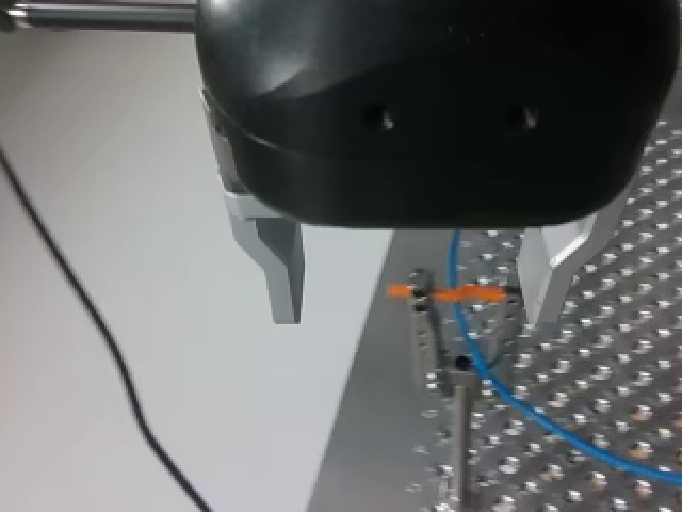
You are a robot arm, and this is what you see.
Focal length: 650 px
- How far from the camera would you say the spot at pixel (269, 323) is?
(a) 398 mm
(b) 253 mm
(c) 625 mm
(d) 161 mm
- (a)
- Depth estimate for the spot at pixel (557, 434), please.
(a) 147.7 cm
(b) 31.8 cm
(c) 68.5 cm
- (b)
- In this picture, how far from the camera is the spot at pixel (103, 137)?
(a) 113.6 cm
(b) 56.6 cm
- (b)
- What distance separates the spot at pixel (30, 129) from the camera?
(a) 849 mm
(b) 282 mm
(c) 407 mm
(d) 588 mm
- (d)
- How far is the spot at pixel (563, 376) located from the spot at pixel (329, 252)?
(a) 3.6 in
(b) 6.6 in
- (b)
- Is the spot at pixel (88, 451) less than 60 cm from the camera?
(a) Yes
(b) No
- (a)
